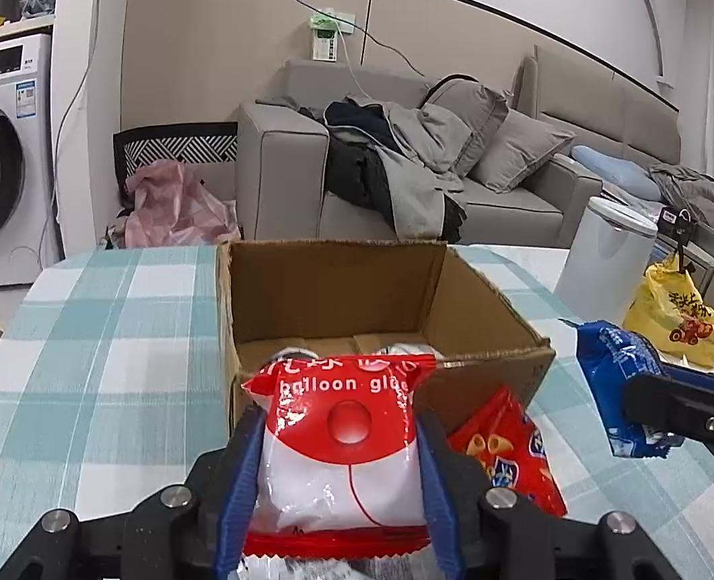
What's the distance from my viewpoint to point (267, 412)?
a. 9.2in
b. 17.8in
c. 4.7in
c
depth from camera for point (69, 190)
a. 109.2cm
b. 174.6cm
a
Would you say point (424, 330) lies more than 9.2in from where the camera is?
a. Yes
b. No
a
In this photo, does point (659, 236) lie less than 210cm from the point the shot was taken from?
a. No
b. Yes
b
